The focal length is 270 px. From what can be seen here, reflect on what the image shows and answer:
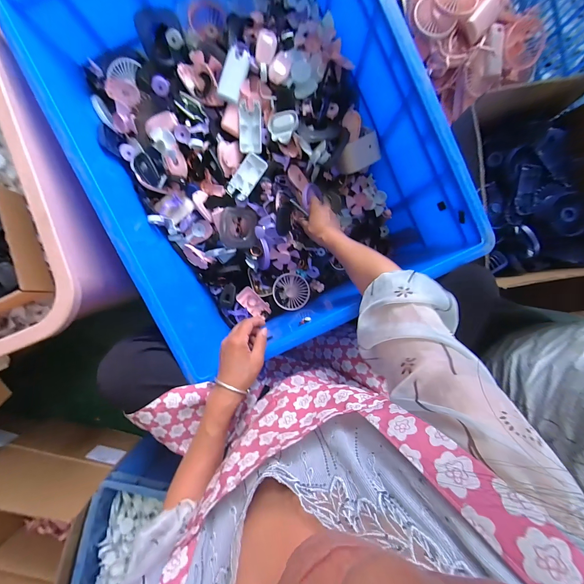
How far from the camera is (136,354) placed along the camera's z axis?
1.282 ft

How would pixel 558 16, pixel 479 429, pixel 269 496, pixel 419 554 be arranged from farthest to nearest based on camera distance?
pixel 558 16 > pixel 269 496 > pixel 479 429 > pixel 419 554

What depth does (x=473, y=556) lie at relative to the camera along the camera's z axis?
0.475 feet

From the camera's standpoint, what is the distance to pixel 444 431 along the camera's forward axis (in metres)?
0.189

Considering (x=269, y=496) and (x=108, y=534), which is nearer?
(x=269, y=496)

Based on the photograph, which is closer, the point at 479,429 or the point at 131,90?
the point at 479,429

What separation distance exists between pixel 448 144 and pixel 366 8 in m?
0.268

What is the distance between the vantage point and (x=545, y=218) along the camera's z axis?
559 millimetres

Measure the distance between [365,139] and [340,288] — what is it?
33.9cm

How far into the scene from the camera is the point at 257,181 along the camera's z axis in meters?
0.575

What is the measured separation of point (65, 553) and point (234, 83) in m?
1.012

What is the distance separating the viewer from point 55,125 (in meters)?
0.407

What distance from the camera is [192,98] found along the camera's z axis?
0.542 m

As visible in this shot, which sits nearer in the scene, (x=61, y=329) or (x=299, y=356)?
(x=61, y=329)

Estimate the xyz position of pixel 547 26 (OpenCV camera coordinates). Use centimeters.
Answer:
(57.0, -59.2, 60.6)

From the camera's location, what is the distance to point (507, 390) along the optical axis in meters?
0.629

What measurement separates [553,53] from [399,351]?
834 millimetres

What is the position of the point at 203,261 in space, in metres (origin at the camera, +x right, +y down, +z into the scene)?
(-0.199, -0.068, 0.611)

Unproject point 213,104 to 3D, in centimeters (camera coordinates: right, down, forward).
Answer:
(-15.9, -38.0, 55.2)

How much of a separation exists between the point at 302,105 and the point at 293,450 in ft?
2.011

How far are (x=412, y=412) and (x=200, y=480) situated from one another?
0.293m

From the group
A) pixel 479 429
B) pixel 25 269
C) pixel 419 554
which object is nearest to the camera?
pixel 419 554

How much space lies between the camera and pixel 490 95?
1.672ft
